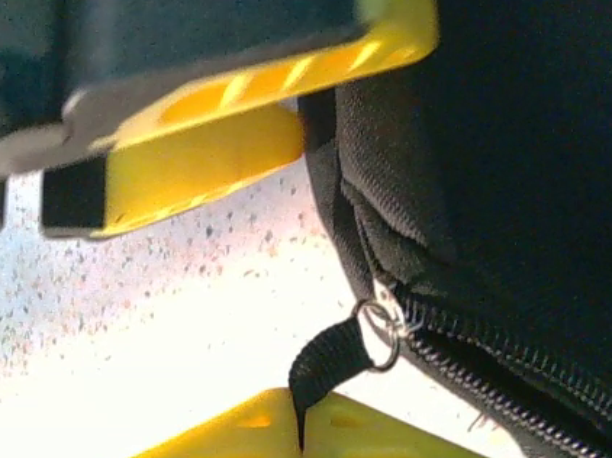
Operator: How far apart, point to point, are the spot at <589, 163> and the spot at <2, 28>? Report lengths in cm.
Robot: 17.1
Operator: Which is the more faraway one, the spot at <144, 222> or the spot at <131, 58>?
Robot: spot at <144, 222>
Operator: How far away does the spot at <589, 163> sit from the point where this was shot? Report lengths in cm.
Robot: 18.1
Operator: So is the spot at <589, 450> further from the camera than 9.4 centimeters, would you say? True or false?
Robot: True
